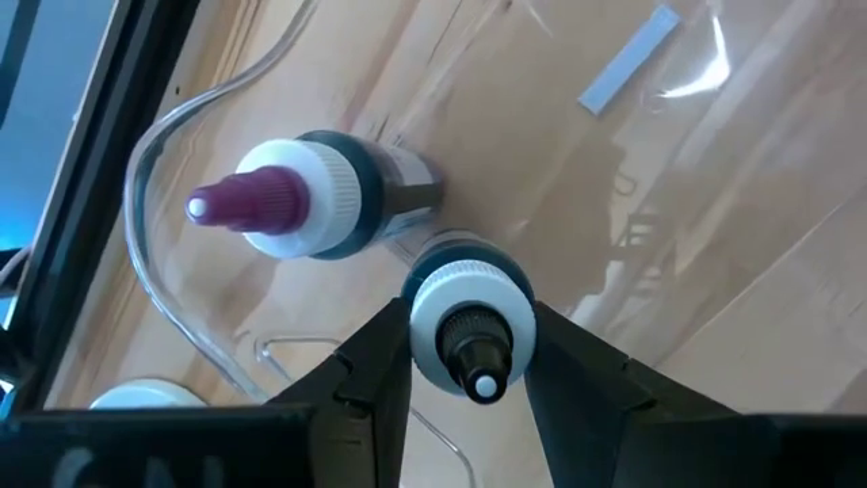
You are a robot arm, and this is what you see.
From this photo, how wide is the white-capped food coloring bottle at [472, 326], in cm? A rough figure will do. 3 cm.
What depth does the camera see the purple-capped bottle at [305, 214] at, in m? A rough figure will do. 0.09 m.
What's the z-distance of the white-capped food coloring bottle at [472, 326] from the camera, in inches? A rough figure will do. 3 in.
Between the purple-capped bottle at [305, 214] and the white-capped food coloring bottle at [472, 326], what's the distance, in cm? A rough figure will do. 4 cm.
